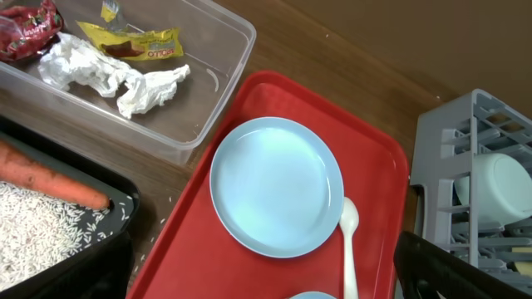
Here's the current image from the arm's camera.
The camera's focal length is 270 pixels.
**If the hand keeps moving straight where it points, how far until the fingertips are level with the carrot? (in centimetres) Reply in plain English.**
About 15.3 cm along the axis.

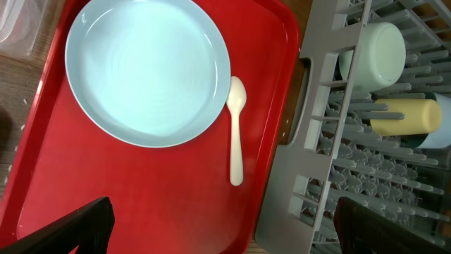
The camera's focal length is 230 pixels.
**If the hand keeps moving straight where it points, how far until the fingertips are level with the plate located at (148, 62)? (in centimetres) Reply in plain English.**
About 21.2 cm along the axis.

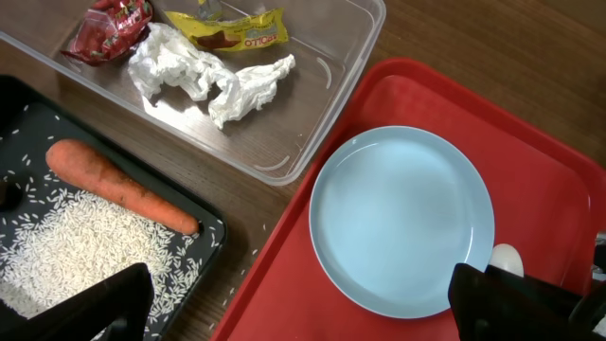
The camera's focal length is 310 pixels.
**If the hand keeps moving straight where it points, how far until the fingertips are level with the black tray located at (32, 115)? (in centimetres) Reply in plain English.**
About 23.6 cm along the axis.

